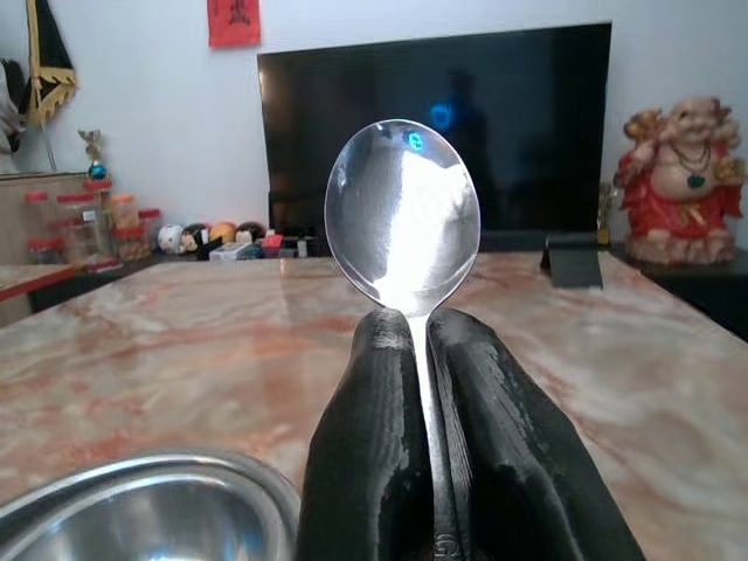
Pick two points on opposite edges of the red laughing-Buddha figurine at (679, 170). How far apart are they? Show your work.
Physical size: about 45.1 cm
Opposite edges: (673, 108), (688, 264)
Apparent size = sqrt((688 - 673)^2 + (264 - 108)^2) = 157 px
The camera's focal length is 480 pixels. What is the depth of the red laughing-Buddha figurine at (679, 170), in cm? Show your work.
Distance = focal length * physical size / apparent size = 480 * 45.1 / 157 = 137.9 cm
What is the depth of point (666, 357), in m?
0.432
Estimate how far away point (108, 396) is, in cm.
42.4
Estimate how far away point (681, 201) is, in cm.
133.0
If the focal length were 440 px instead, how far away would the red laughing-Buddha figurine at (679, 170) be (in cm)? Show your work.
Distance = focal length * physical size / apparent size = 440 * 45.1 / 157 = 126.4 cm
